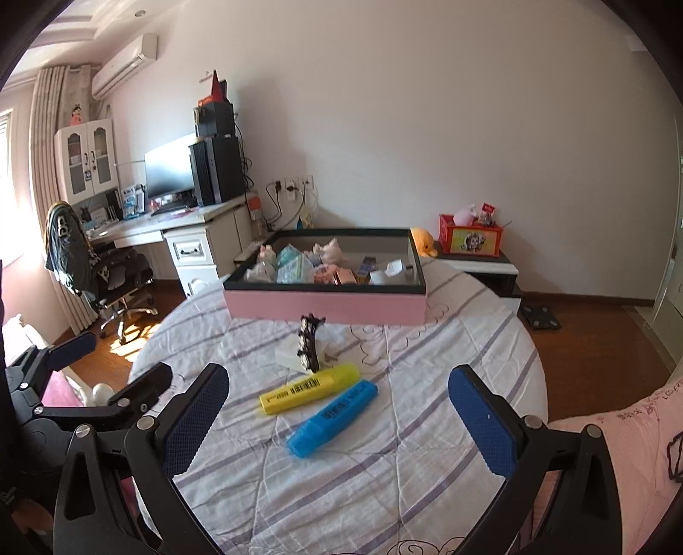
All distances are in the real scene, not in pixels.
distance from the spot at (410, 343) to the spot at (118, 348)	1.938 m
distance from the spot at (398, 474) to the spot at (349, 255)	0.420 m
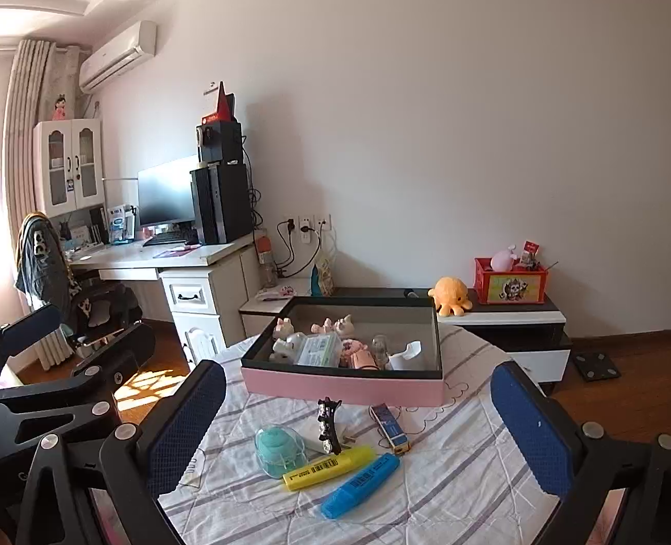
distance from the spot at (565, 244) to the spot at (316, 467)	1.618 m
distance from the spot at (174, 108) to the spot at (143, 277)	1.091 m
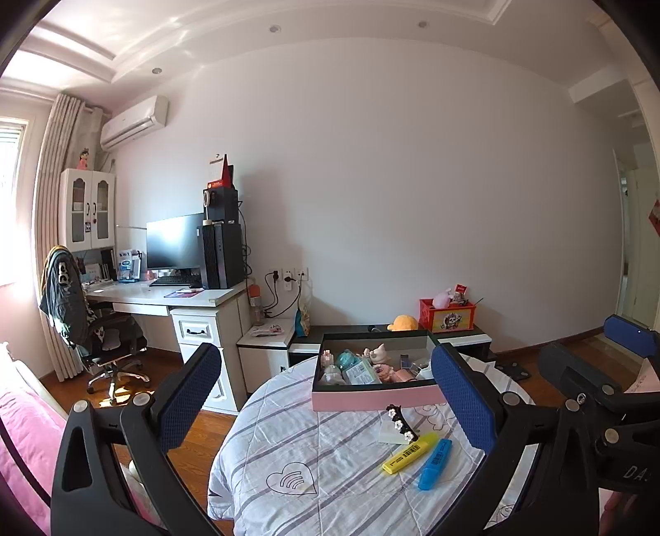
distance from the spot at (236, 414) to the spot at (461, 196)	1.956 m
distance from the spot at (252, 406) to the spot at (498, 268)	1.769 m
